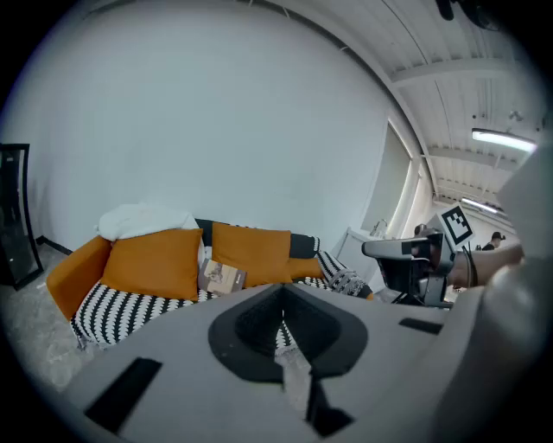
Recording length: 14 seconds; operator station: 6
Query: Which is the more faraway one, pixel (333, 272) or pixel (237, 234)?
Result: pixel (333, 272)
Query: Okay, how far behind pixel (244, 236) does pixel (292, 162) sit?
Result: 133 millimetres
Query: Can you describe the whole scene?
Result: A wide fisheye view shows a sofa with orange cushions and a black and white patterned cover against a plain pale wall. Dark gripper parts are in the foreground, and another device is held up on the right. A lit ceiling light hangs under a white roof at the upper right.
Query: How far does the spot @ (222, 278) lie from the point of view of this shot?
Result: 621 millimetres
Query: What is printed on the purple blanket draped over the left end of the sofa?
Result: The blanket on the left end of the sofa is white, not purple.
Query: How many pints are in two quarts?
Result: Four pints
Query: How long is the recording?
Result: 14 seconds
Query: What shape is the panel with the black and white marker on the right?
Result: The panel is roughly square and appears tilted.
